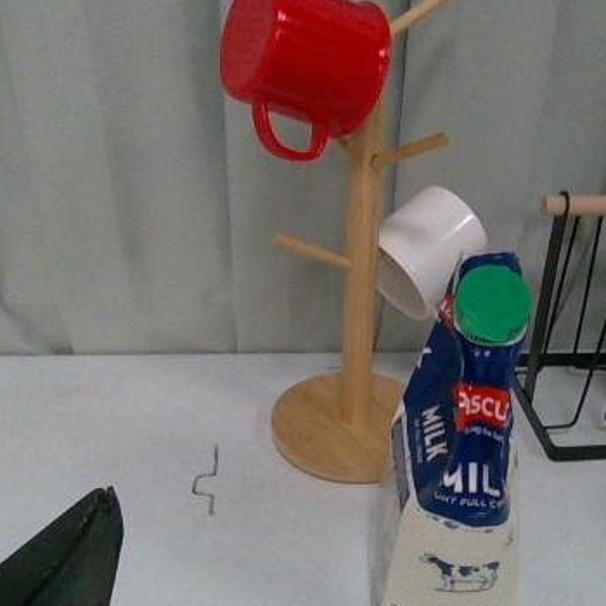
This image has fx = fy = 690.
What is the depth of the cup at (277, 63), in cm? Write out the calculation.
Real span ~ 8.8 cm
Edge pixels: (221, 44), (378, 97)
Apparent span = sqrt((378 - 221)**2 + (97 - 44)**2) = 166 px
Depth = focal length * real span / apparent span = 690 * 8.8 / 166 = 36.6 cm
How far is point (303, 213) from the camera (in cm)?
52.4
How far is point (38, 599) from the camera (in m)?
0.076
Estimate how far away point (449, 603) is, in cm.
34.2
